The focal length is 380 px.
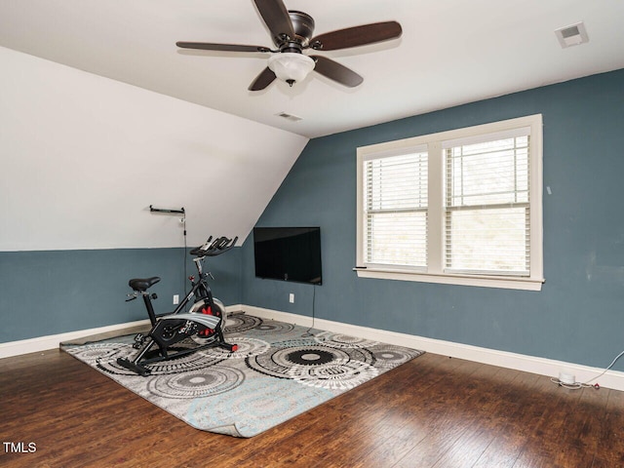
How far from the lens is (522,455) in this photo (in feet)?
7.13

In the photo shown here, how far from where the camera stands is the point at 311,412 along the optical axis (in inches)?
105

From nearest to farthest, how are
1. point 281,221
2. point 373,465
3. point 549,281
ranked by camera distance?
point 373,465 → point 549,281 → point 281,221

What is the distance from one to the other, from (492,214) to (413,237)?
2.80 ft

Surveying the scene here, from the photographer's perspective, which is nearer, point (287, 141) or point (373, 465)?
point (373, 465)

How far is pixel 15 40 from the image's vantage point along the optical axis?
2572mm

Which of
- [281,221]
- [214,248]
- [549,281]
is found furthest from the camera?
[281,221]

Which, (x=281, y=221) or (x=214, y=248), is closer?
(x=214, y=248)

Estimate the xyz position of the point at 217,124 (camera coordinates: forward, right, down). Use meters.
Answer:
(4.14, -1.01, -1.18)

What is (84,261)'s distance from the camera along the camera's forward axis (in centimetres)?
452

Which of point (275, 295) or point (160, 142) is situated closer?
point (160, 142)

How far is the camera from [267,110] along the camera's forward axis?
4012mm

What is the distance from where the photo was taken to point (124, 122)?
3.54 meters

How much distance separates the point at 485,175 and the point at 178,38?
292 centimetres

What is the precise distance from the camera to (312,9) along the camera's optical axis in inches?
86.6

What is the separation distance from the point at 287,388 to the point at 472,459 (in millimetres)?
1425

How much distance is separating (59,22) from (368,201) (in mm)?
3289

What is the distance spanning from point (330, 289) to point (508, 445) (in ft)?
9.39

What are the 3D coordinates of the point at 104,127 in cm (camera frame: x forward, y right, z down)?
(347, -187, -96)

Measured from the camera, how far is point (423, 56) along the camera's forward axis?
2789mm

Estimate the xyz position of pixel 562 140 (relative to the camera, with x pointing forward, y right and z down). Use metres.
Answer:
(3.32, 2.16, -0.80)

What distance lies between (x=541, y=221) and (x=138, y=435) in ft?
11.6

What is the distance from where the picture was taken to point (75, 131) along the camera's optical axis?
11.0 feet
